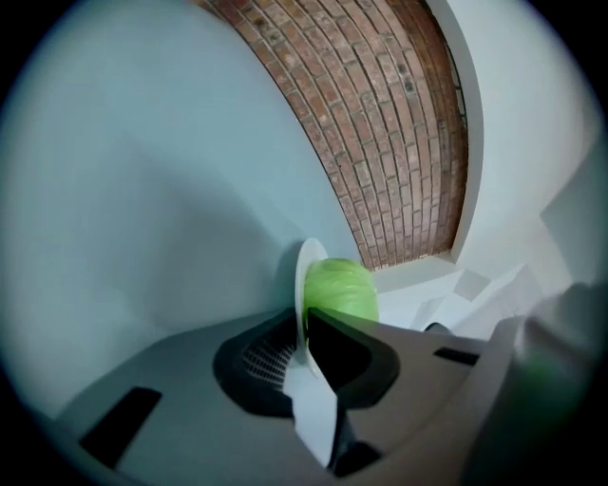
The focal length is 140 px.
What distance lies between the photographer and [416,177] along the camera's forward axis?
0.513 meters

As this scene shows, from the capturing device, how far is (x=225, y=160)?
0.306 ft

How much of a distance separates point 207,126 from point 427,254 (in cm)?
125.3

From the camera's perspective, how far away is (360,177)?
0.558m

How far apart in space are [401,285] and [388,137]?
89.6 centimetres

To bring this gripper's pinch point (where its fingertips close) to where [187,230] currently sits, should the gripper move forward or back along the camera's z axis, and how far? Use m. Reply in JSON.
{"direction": "back", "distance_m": 0.049}

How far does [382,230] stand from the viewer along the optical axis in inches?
29.33

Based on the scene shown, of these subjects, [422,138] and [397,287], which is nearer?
[422,138]

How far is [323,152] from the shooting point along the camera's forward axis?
19.91 inches

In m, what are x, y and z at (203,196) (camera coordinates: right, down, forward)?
(-0.059, -0.026, 0.073)

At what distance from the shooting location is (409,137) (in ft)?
1.337

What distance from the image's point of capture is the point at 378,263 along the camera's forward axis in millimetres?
955

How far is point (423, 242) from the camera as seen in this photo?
773mm

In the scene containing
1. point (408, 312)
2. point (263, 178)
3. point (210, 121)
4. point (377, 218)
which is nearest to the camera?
point (210, 121)

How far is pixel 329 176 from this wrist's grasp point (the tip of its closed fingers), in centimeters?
57.4

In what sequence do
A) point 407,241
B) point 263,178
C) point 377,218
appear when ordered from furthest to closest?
point 407,241
point 377,218
point 263,178

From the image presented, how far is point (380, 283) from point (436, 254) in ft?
1.584

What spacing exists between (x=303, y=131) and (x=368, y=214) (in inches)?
19.17

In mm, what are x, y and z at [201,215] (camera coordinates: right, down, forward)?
(-58, -14, 70)

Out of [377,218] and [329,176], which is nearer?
[329,176]

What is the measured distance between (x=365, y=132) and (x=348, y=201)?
307 millimetres

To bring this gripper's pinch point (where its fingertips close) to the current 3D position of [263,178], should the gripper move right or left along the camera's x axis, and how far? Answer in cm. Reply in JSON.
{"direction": "left", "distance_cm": 4.9}

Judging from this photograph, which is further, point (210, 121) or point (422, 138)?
point (422, 138)

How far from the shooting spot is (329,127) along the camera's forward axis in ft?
1.437

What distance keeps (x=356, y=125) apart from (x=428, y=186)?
44.5 cm

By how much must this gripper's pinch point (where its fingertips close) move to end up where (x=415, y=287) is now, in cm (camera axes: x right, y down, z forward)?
(75.7, 26.7, 70.2)

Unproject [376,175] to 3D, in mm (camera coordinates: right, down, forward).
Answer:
(309, -280, 542)
